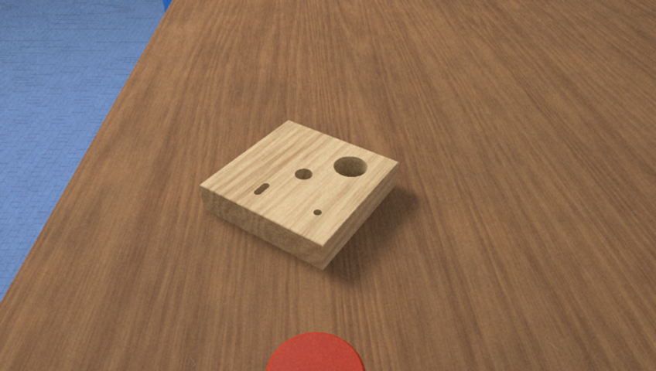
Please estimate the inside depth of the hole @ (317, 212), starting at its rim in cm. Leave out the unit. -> 0.3
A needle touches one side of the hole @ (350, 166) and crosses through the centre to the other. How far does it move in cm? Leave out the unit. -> 2.1
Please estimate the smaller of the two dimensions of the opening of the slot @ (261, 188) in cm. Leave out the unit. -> 0.5
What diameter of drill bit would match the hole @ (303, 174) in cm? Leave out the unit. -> 1.1
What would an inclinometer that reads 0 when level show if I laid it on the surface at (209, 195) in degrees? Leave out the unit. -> 90
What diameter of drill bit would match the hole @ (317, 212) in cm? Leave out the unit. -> 0.5
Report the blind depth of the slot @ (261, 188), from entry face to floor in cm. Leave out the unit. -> 0.6
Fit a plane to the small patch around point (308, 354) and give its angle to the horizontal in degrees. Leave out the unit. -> 0
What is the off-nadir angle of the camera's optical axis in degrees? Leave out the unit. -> 50
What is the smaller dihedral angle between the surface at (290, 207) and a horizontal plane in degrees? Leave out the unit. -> 0
